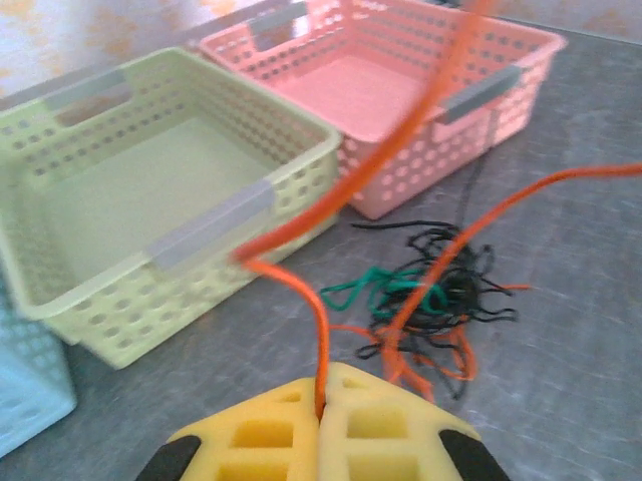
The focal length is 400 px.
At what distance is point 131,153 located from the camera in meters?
0.439

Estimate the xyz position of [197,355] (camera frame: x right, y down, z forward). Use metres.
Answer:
(-0.078, 0.075, 0.259)

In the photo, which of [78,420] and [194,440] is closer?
[194,440]

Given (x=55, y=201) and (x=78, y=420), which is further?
(x=55, y=201)

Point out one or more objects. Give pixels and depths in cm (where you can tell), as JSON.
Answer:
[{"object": "orange strand", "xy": [321, 331]}, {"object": "knot", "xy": [431, 301], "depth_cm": 24.1}]

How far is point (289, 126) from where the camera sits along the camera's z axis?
12.19 inches

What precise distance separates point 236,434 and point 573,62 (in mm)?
545

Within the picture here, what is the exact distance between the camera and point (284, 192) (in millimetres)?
256

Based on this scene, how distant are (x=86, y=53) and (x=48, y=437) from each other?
1.317 feet

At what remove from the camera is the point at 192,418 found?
231 millimetres

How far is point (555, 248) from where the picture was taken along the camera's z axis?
0.907 feet

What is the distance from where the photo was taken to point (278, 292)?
0.285 metres

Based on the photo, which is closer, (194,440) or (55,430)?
(194,440)

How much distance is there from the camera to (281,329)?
0.263m

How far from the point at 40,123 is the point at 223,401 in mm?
342

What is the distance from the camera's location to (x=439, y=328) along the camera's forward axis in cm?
23.6

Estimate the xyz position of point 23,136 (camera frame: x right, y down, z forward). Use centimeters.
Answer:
(-28.7, -10.3, 38.3)

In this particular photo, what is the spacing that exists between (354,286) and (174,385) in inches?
5.27
